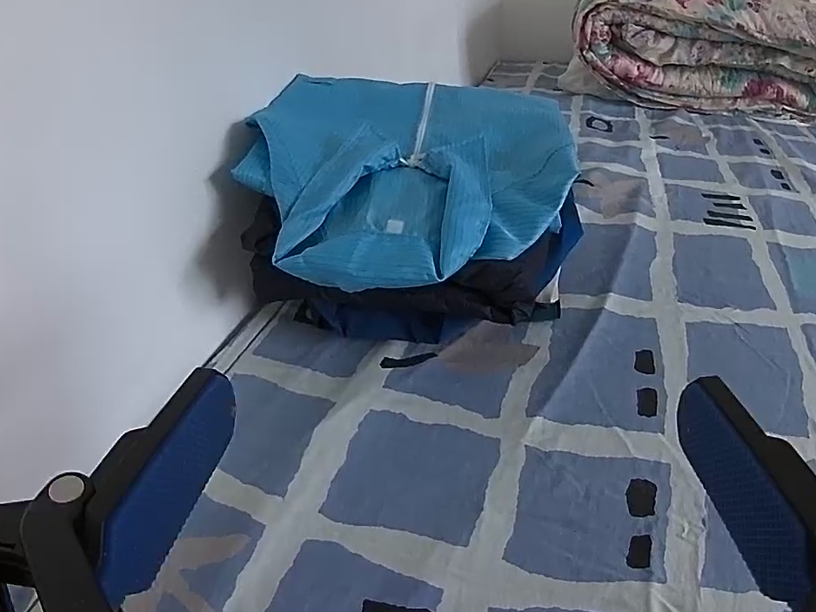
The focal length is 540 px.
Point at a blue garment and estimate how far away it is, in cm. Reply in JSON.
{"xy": [393, 183], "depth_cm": 49.1}
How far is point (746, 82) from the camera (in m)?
1.104
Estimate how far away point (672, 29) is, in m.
1.091
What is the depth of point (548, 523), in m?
0.367
